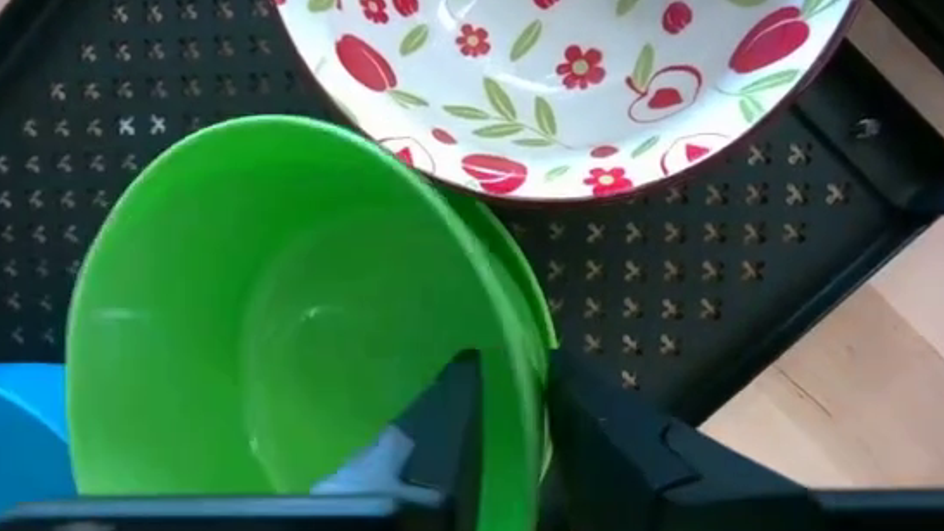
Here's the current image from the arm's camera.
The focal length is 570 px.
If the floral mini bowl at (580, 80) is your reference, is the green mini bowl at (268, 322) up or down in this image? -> down
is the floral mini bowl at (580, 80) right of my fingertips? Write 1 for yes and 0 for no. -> 1
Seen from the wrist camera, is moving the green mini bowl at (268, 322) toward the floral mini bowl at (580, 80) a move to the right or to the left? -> right
